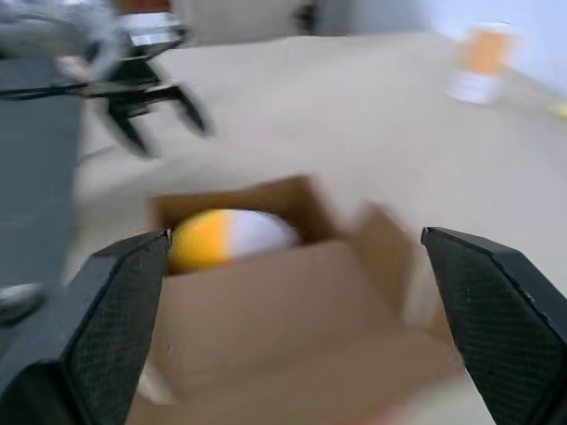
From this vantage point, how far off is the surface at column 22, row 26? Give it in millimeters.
301
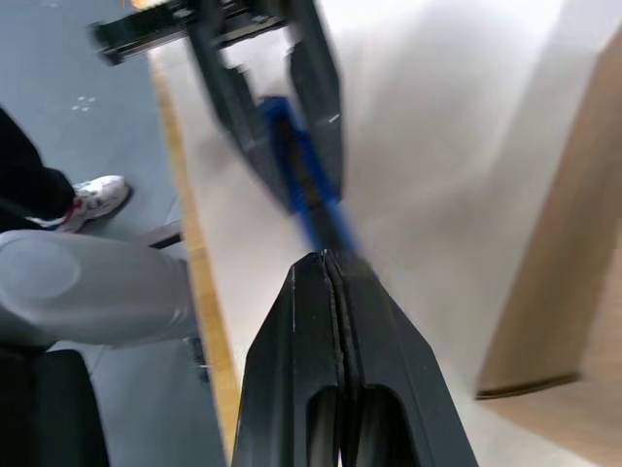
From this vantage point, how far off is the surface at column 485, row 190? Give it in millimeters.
127
